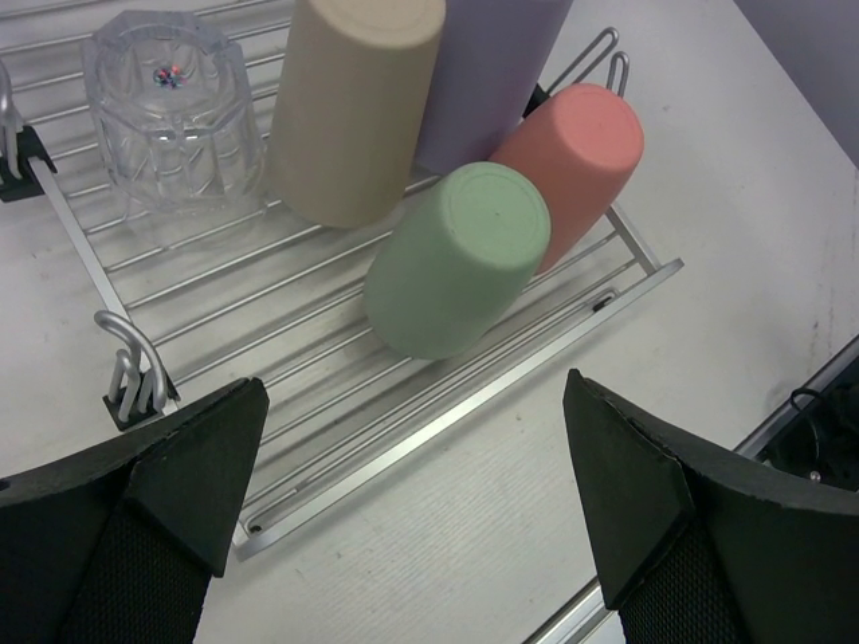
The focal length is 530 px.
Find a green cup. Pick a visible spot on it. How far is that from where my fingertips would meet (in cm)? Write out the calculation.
Where the fingertips would meet: at (408, 412), depth ≈ 14.8 cm
Green cup: at (461, 258), depth ≈ 21.7 cm
Forward = object depth − fingertip depth = 21.7 − 14.8 = 6.9 cm
Right of the fingertips ≈ 1.8 cm
Down from the fingertips ≈ -5.2 cm
Distance = √(forward² + right² + down²) = √(6.9² + 1.8² + (-5.2)²) = 8.8 cm
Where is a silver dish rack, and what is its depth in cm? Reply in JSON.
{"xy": [261, 302], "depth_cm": 33.6}
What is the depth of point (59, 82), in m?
0.339
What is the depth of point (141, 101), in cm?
21.3
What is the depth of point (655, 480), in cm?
8.7
